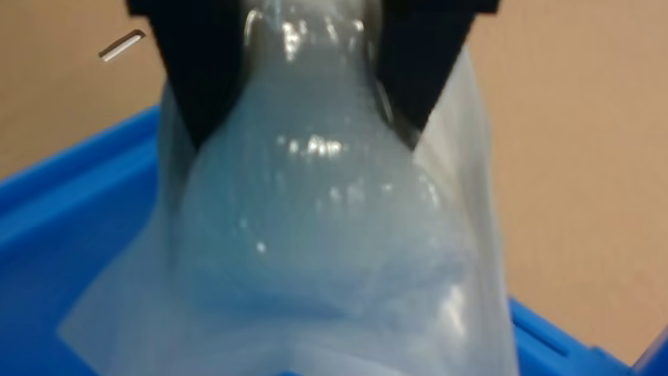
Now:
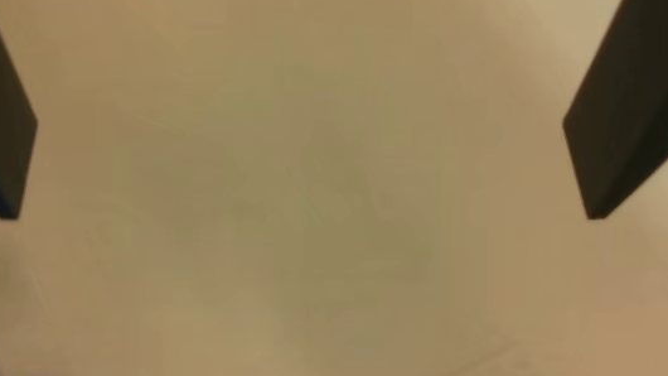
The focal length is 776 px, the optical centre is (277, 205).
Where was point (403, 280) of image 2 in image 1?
out of view
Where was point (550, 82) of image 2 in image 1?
out of view
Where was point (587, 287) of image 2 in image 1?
out of view
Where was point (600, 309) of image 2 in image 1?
out of view
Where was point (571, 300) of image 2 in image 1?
out of view
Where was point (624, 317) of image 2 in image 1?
out of view
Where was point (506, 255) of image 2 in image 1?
out of view
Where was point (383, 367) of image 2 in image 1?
out of view
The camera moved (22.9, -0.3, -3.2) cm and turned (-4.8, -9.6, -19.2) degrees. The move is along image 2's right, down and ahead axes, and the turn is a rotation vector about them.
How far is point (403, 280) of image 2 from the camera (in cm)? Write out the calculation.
Match in image 1: out of view, so can't triangulate
Depth ≈ 36.3 cm
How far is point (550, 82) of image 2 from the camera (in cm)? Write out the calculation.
Match in image 1: out of view, so can't triangulate
Depth ≈ 42.7 cm
